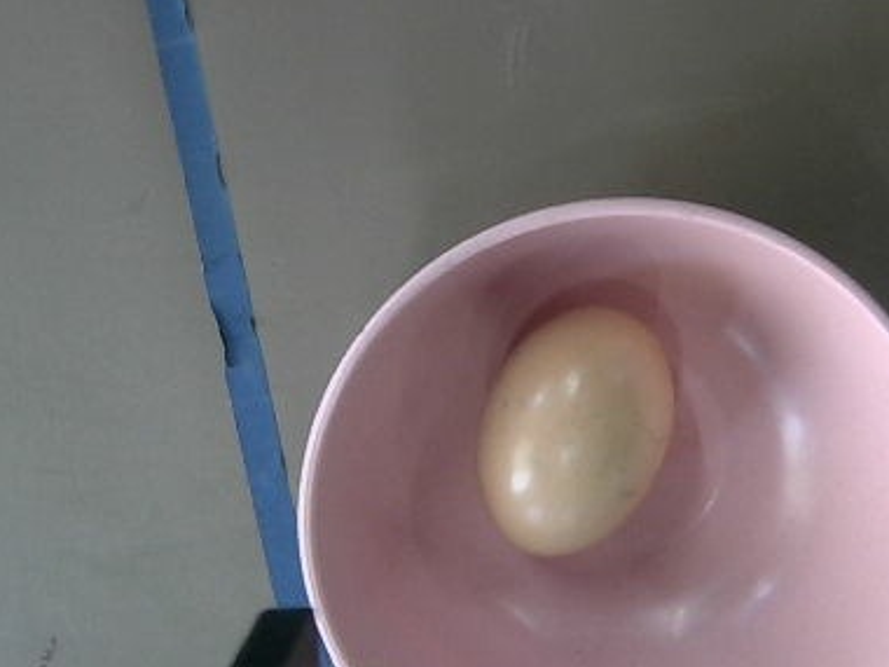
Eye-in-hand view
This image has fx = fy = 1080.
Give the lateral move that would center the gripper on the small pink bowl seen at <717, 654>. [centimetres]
Right: 2.5 cm.
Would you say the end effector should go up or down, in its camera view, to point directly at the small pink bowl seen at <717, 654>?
Down.
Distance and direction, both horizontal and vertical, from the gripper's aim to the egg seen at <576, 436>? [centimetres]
Left: 0.8 cm, up: 0.5 cm.
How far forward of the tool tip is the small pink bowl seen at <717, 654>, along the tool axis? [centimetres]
9.1 cm.
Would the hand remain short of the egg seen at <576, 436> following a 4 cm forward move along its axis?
Yes.
